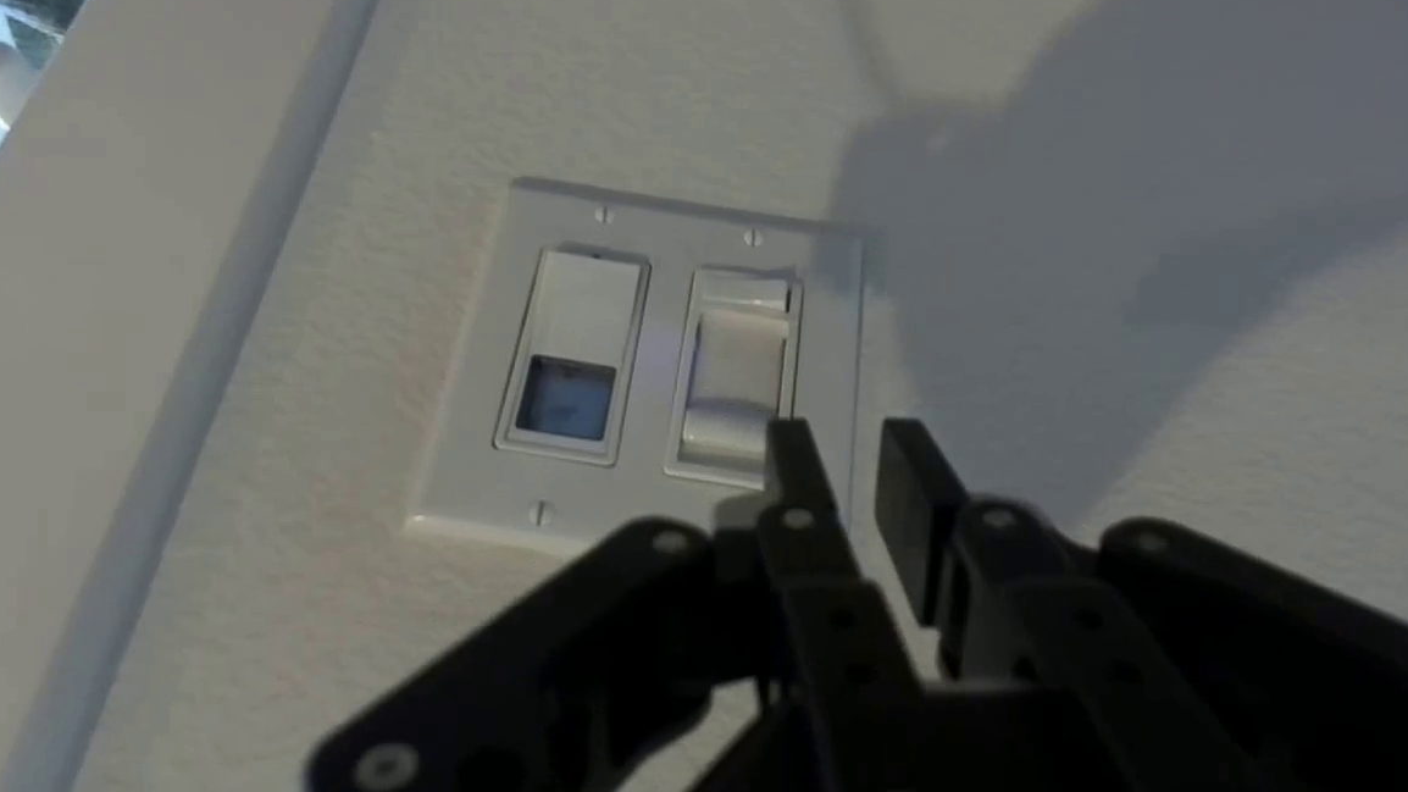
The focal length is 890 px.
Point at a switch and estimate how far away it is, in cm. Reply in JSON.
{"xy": [739, 331], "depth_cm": 25.8}
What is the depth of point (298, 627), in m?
0.218
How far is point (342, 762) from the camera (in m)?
0.083
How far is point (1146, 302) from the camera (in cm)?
28.3
